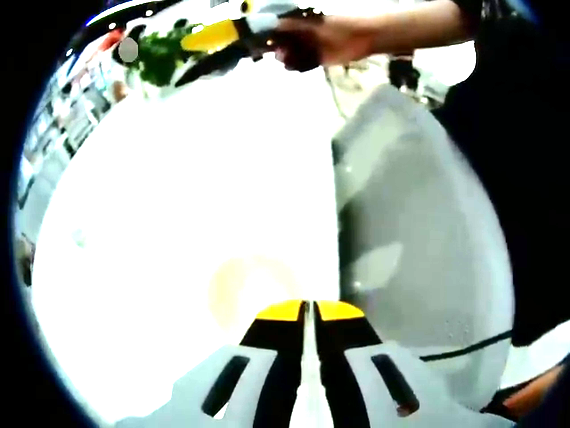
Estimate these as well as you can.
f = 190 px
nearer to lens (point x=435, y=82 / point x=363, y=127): point x=363, y=127
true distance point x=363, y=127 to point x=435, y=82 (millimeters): 2695
